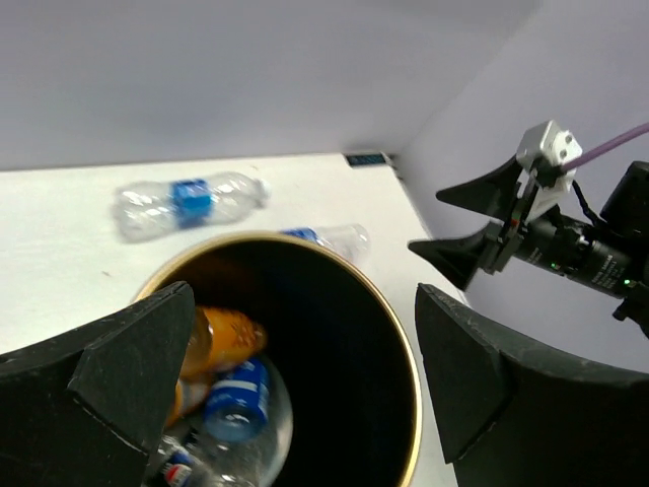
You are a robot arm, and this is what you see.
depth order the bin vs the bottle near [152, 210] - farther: bottle
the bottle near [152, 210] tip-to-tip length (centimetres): 22.5
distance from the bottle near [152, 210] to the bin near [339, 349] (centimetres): 35.8
